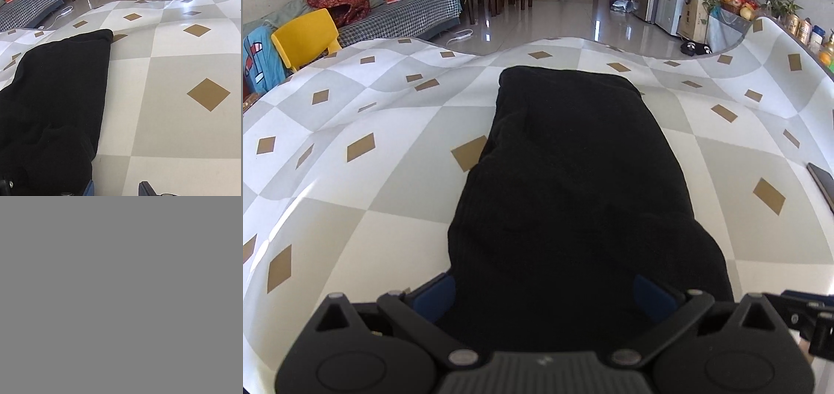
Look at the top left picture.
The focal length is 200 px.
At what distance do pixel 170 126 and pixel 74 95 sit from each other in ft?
0.442

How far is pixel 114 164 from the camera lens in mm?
210

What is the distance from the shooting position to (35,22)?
1.638 metres

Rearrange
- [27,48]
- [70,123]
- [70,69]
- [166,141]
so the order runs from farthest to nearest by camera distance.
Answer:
[27,48], [70,69], [70,123], [166,141]

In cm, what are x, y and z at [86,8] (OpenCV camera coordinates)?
(-31.8, -89.1, 183.3)

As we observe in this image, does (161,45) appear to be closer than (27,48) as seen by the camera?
Yes

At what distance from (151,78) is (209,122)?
115mm

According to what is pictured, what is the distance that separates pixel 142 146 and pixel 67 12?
1.978 metres

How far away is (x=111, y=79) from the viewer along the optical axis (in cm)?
32.3

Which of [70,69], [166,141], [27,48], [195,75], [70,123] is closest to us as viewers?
[166,141]

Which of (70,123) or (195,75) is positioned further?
(195,75)

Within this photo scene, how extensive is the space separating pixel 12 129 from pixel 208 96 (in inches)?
10.38

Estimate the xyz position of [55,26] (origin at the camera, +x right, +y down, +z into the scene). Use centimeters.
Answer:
(-55.1, -64.0, 162.5)

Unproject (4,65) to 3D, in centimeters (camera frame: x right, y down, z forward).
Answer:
(-47.4, -15.5, 73.7)

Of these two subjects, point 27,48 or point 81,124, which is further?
point 27,48

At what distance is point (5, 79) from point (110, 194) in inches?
17.15

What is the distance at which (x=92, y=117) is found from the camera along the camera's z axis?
25.0cm

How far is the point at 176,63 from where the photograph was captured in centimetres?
31.2

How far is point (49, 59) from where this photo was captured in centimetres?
35.1

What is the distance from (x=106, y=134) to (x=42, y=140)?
0.254 feet

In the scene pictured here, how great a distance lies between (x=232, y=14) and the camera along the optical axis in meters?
0.461

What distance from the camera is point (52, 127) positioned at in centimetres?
24.2

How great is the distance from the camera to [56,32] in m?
0.635
